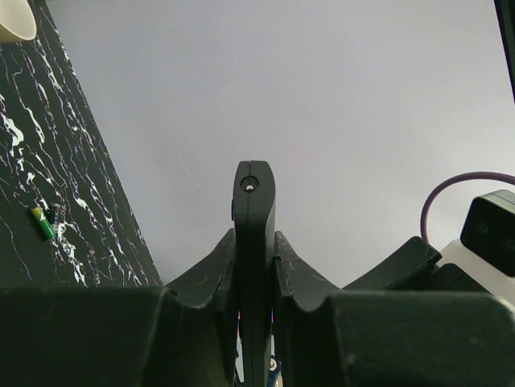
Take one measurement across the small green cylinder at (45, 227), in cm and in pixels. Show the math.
True size ~ 4.3 cm
Edges: (35, 208), (51, 239)
Size in pixels = sqrt((51 - 35)**2 + (239 - 208)**2) = 35 px
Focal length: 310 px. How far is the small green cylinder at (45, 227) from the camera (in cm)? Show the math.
Distance = focal length * true size / size in pixels = 310 * 4.3 / 35 = 38.1 cm
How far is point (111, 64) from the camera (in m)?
0.704
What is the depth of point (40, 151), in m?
0.439
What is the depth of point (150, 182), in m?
0.751
